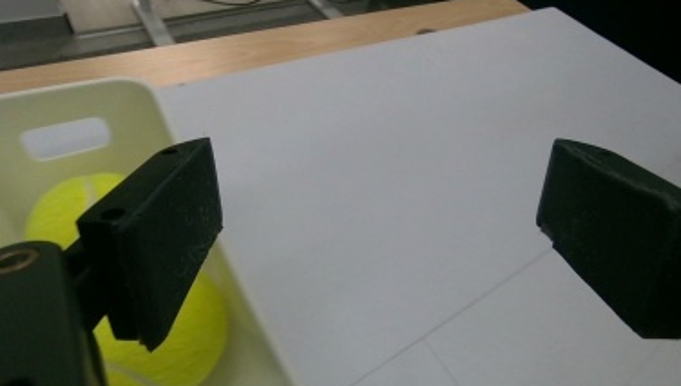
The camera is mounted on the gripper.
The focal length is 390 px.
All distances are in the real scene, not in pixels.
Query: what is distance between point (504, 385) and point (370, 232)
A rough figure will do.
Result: That's roughly 0.13 m.
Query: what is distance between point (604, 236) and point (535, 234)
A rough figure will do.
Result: That's roughly 0.25 m.
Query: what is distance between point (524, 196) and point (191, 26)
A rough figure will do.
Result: That's roughly 1.72 m.
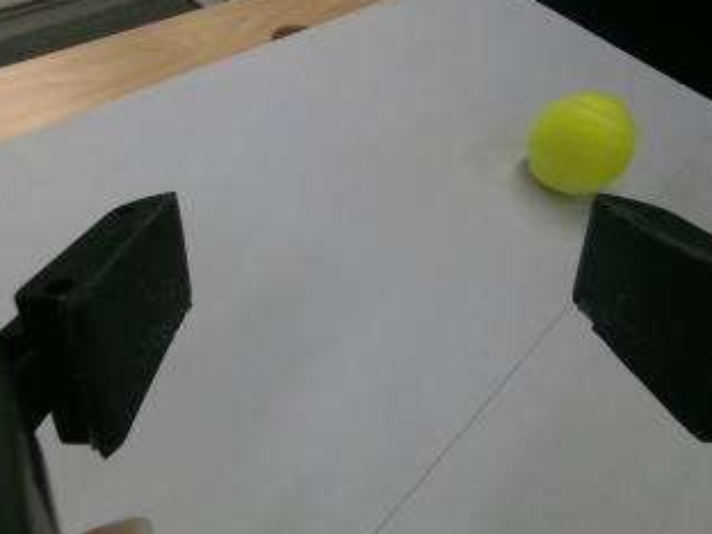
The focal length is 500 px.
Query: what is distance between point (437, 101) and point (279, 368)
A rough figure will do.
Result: That's roughly 0.26 m.
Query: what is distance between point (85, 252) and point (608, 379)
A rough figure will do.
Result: That's roughly 0.27 m.
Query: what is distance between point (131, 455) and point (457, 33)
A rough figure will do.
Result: That's roughly 0.44 m.
